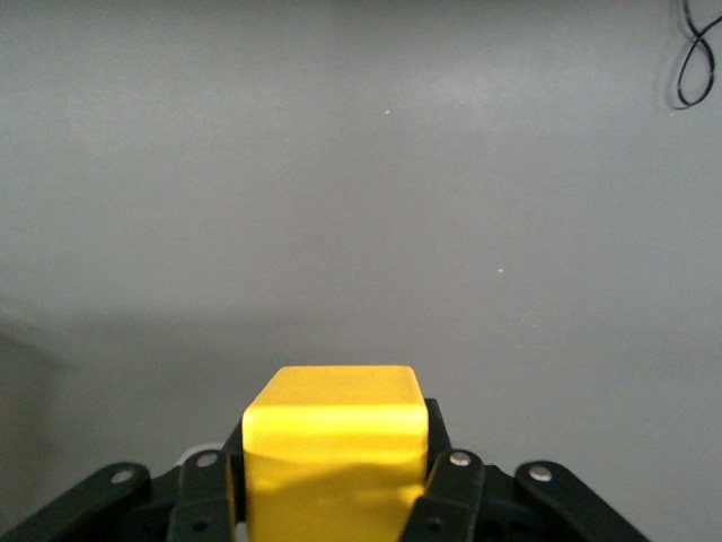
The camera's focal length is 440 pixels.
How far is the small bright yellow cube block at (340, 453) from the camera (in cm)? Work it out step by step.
True span ≈ 4.8 cm
Endpoints: (244, 453), (425, 453)
Span in pixels = 425 - 244 = 181 px
Distance from the camera = focal length × true span / span in pixels = 440 × 4.8 / 181 = 11.7 cm
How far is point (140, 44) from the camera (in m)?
0.506
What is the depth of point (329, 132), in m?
0.520
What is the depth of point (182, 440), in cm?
61.1
